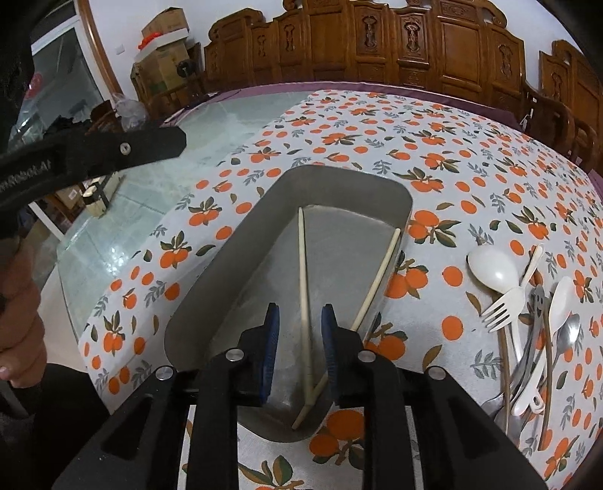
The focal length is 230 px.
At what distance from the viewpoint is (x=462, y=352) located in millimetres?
136

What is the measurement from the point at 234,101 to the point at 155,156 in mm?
760

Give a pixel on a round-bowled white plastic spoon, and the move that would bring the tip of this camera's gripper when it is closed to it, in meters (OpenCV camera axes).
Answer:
(494, 270), offset (0.171, -0.023, 0.023)

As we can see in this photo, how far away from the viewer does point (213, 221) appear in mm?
277

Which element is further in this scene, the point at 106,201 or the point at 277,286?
the point at 106,201

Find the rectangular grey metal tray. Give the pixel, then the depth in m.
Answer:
(226, 264), 0.179 m

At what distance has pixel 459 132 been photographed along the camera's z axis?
0.32 m

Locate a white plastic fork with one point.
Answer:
(505,307)

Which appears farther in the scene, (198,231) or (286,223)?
(198,231)

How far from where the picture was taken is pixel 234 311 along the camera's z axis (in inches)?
7.68

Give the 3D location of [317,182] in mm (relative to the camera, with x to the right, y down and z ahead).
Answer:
(17, -71, 224)

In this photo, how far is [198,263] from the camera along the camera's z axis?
0.787 ft

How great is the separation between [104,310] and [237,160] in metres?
0.31

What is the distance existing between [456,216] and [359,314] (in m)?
0.16

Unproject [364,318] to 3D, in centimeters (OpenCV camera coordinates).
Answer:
(4.9, 4.9, 17.0)

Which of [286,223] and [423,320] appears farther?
[286,223]

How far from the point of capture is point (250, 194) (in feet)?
0.96

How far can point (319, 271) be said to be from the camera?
20.2cm

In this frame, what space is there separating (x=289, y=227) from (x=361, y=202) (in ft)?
0.26

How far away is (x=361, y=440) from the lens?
0.388 feet
